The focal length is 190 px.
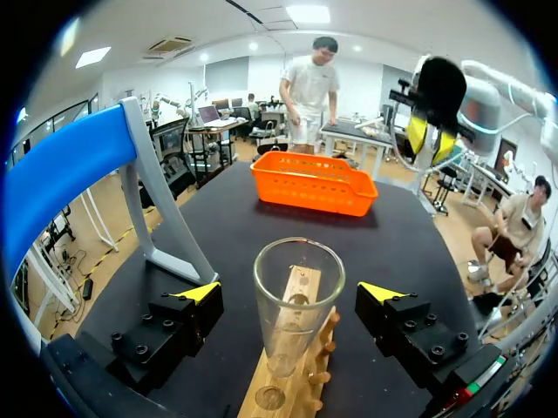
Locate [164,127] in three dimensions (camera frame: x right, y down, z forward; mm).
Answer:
(-744, -545, 833)

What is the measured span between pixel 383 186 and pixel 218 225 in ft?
1.758

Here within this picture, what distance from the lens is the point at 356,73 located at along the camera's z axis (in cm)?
351.5

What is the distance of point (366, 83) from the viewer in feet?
11.825

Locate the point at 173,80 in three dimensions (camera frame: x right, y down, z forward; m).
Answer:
(-3.183, -3.815, 3.295)

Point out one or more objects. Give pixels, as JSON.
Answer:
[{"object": "clear glass test tube", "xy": [295, 305]}]

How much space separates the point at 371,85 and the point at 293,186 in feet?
17.061

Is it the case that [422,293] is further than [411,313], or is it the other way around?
[422,293]

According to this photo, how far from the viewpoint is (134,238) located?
52.43 inches

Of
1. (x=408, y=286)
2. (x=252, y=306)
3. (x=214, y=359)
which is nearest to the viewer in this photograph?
(x=214, y=359)

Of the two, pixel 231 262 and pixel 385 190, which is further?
pixel 385 190

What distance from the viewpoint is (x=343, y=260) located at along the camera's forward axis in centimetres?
31.1

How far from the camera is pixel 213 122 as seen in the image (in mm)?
1844

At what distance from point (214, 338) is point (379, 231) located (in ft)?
1.242

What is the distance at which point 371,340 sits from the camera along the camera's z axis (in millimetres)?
191

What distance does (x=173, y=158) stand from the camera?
1110mm

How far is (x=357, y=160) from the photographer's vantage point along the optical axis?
10.193ft

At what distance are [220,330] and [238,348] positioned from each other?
0.117 feet
